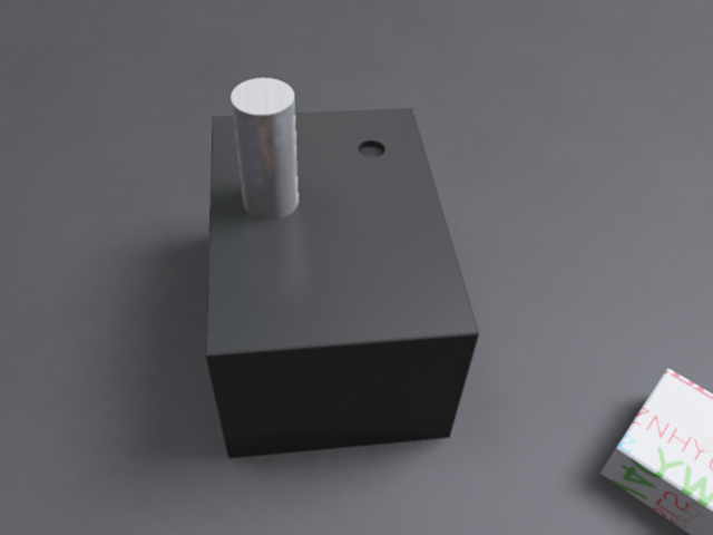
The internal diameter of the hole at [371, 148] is 0.4 inches.
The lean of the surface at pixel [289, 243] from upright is 90°.
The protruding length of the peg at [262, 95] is 1.7 inches.
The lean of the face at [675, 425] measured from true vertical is 90°.
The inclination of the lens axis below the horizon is 48°.
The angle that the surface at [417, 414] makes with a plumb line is 0°.
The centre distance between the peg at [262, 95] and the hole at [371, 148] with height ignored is 1.9 inches.
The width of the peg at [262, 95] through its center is 0.8 inches.
